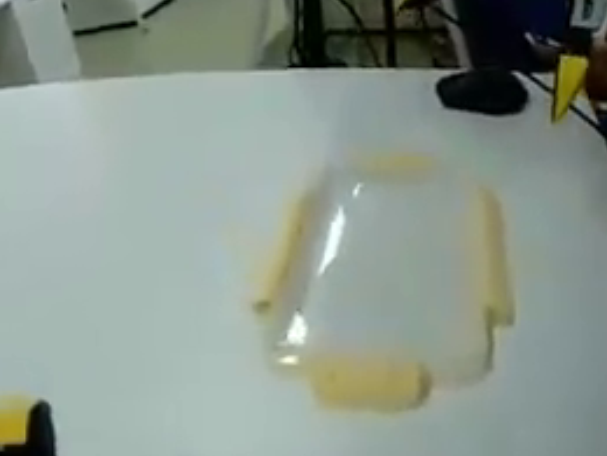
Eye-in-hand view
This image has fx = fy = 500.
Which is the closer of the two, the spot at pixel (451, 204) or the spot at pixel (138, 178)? spot at pixel (451, 204)
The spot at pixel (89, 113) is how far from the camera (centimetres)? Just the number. 63.2
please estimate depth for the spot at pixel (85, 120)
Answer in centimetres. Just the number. 61.4
